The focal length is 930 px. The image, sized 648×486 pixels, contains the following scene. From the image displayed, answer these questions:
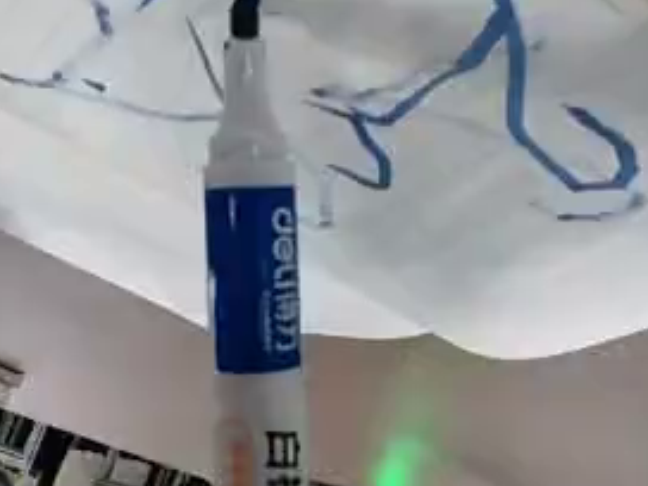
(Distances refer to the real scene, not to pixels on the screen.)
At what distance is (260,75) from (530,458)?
0.37 m

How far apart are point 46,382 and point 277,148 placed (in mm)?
713

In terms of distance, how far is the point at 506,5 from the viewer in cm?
12.4

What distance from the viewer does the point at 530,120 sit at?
0.481 ft

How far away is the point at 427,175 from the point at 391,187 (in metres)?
0.01

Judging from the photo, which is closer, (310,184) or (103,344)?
(310,184)

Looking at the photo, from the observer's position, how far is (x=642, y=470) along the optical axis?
41.0 cm

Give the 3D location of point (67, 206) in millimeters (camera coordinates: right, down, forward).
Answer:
(-75, -11, 272)

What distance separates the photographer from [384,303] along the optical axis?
25.0 cm

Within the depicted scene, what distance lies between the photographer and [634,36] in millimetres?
123

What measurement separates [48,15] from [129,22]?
0.02 metres

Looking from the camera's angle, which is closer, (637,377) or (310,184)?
(310,184)

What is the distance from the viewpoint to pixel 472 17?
5.06 inches

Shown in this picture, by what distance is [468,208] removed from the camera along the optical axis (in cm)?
18.0

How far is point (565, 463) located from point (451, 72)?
1.141 ft

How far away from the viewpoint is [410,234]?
20.0cm

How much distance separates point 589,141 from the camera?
147mm

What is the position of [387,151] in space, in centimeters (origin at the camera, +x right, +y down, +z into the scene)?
(1.2, -1.7, 17.0)

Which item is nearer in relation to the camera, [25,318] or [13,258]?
[13,258]

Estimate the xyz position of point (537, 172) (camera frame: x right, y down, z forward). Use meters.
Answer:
(0.037, -0.012, 0.160)

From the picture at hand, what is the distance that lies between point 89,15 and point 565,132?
0.08 metres

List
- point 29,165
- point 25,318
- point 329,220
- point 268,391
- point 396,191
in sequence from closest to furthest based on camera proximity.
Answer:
point 268,391
point 396,191
point 329,220
point 29,165
point 25,318

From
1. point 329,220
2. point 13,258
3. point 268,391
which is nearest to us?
point 268,391
